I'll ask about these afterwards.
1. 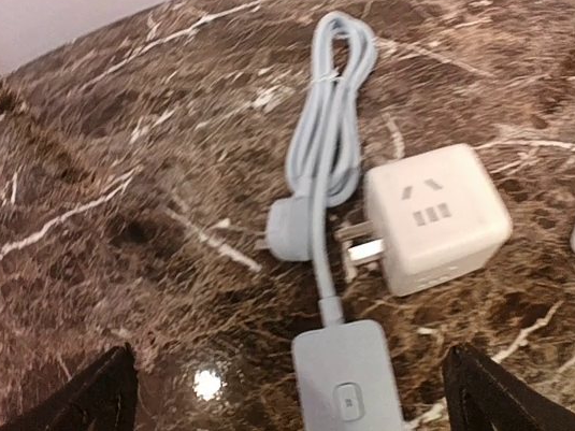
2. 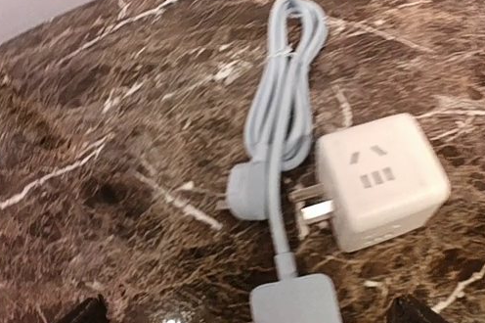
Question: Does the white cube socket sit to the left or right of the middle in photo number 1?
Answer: right

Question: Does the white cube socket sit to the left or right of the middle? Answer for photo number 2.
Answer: right

